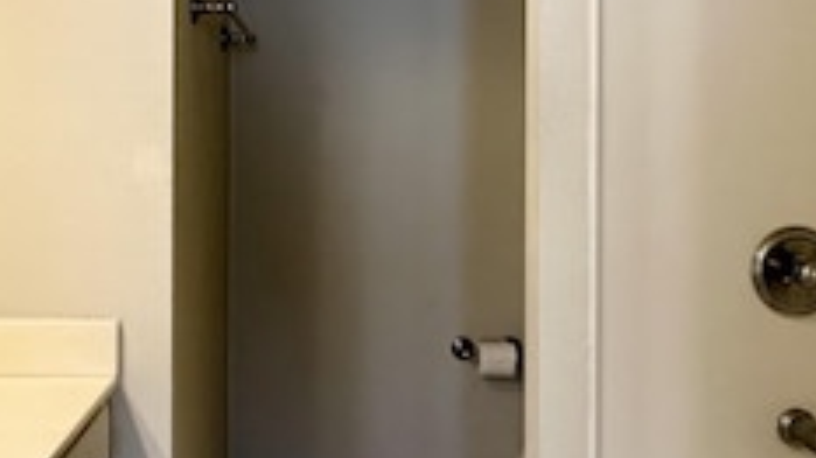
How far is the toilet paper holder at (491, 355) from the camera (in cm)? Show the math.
Edges: (448, 353), (524, 354)
True size ≈ 21.5 cm
Apparent size = sqrt((524 - 448)^2 + (354 - 353)^2) = 76 px
Focal length ≈ 800 px
Distance from the camera = focal length * true size / apparent size = 800 * 21.5 / 76 = 226.3 cm
